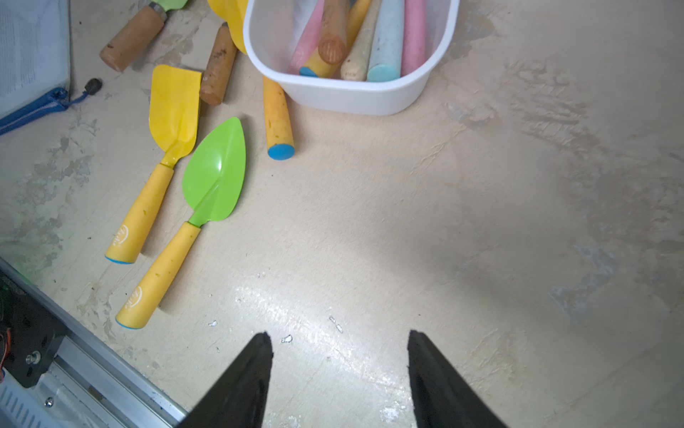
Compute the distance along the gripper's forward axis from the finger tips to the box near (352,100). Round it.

around 6 inches

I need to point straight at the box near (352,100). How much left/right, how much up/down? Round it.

right by 0 inches, up by 3 inches

